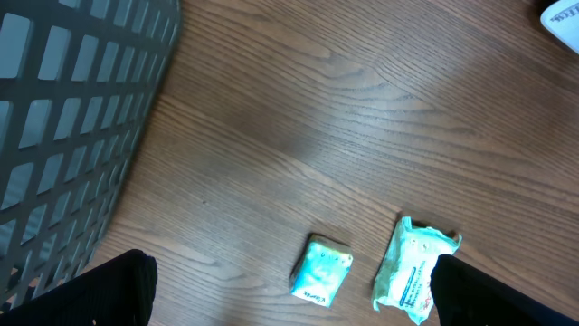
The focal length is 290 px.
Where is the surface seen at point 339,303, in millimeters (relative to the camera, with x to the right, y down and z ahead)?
(63, 182, 381)

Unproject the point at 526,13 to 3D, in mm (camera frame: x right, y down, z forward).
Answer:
(242, -155, 300)

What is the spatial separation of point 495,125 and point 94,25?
1.238ft

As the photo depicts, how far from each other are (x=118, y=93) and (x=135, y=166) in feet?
0.498

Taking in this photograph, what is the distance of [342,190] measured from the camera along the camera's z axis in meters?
0.346

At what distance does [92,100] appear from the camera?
0.602ft

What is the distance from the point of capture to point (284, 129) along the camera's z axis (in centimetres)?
33.1

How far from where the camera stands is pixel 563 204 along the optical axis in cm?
34.7

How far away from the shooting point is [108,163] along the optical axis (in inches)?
9.85

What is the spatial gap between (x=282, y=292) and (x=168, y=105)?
0.267 meters

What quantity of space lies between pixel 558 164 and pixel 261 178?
34.4 centimetres

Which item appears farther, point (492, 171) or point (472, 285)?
point (492, 171)

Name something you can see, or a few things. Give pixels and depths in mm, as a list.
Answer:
- larger teal packet (412, 271): 339 mm
- small teal packet (322, 270): 338 mm

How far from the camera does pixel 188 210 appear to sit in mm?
353

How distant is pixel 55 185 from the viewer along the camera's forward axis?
0.185 meters

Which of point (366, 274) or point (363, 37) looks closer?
point (363, 37)

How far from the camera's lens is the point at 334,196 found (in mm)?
348

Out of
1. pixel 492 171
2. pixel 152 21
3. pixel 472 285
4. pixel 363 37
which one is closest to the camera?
pixel 472 285
